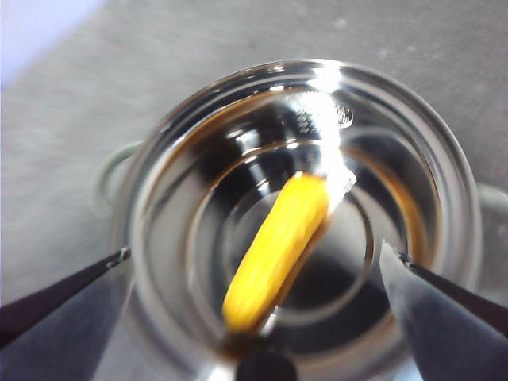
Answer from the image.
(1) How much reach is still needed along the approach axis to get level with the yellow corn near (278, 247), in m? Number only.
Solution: 0.113
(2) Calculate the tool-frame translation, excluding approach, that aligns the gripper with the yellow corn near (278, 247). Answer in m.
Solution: 0.013 to the right, 0.062 down
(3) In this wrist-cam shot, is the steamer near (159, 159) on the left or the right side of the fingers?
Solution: left
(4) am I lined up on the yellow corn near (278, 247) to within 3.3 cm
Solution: no
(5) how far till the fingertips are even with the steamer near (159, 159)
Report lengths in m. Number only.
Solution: 0.166
